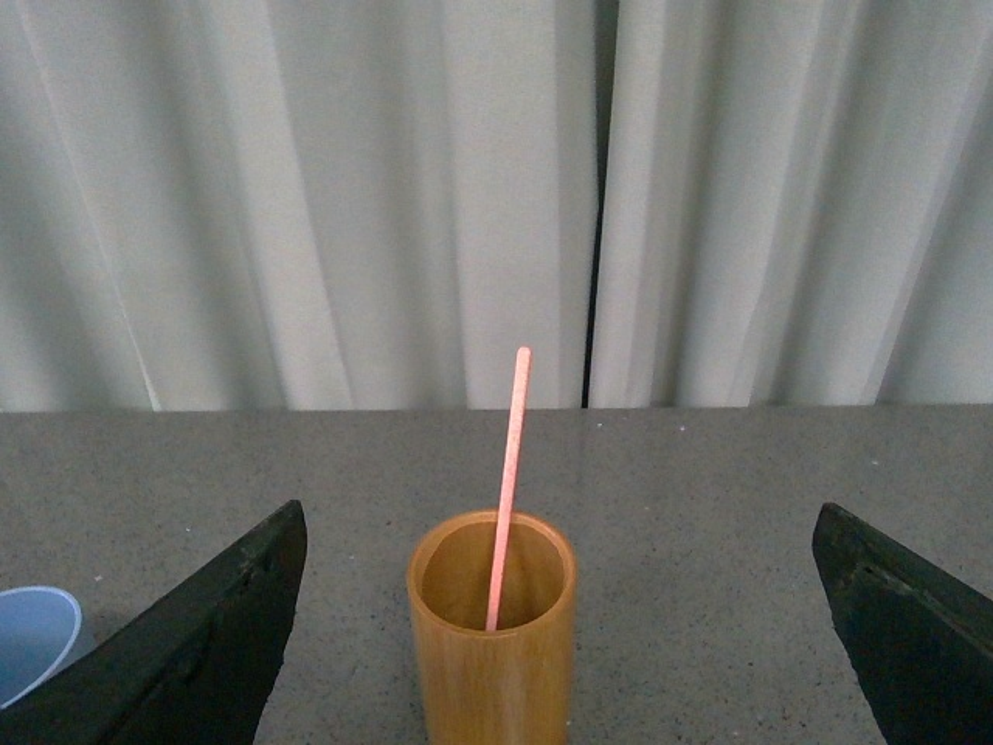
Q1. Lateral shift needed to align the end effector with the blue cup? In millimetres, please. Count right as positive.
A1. -253

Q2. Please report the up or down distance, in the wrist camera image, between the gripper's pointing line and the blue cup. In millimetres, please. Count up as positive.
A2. -217

